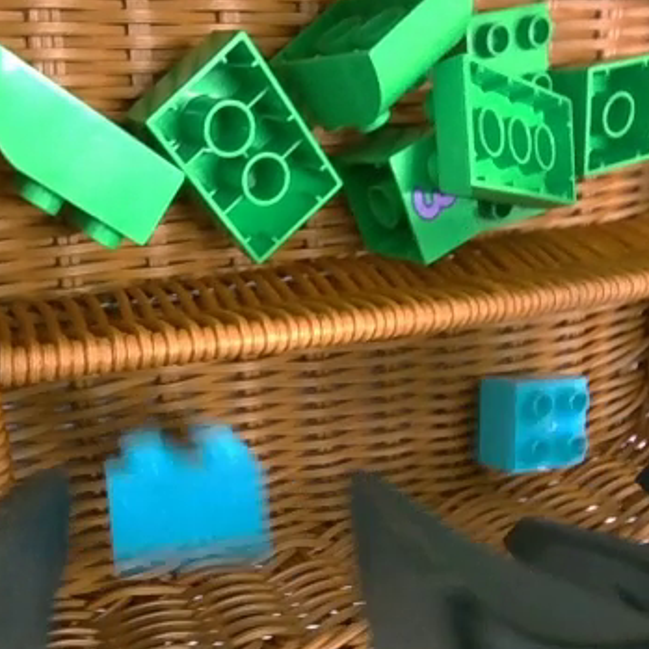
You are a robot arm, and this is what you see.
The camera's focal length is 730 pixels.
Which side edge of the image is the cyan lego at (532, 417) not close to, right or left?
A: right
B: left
B
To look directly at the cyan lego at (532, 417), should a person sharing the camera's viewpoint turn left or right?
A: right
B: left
A
